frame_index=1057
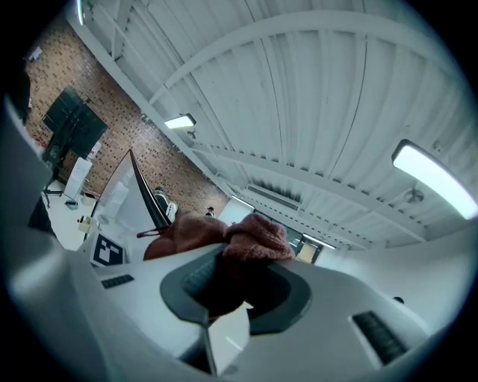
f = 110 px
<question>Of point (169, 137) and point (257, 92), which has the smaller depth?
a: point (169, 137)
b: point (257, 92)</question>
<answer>b: point (257, 92)</answer>
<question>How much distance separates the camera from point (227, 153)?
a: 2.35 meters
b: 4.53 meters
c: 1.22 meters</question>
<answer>a: 2.35 meters</answer>
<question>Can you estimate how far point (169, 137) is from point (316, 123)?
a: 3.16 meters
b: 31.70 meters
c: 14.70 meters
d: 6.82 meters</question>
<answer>a: 3.16 meters</answer>
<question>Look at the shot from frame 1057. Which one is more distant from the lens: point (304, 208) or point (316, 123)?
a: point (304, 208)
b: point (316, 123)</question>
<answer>a: point (304, 208)</answer>
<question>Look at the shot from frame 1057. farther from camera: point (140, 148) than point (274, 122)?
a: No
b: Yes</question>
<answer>b: Yes</answer>
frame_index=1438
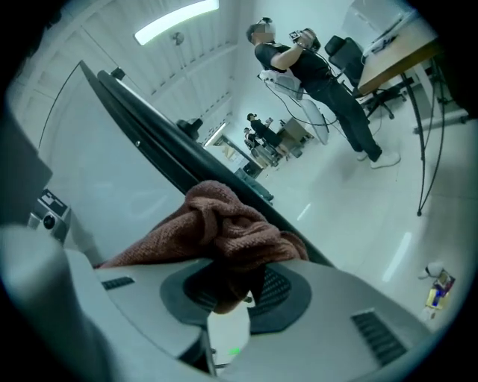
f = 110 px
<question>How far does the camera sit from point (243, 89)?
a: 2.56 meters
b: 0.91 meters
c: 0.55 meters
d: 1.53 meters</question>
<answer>a: 2.56 meters</answer>
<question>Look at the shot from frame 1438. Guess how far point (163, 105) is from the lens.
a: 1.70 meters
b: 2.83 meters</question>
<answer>a: 1.70 meters</answer>
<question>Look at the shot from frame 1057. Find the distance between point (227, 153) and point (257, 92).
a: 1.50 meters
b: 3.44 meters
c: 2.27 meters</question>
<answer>a: 1.50 meters</answer>
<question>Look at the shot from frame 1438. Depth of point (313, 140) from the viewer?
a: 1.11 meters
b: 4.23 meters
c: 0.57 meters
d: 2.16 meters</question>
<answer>d: 2.16 meters</answer>
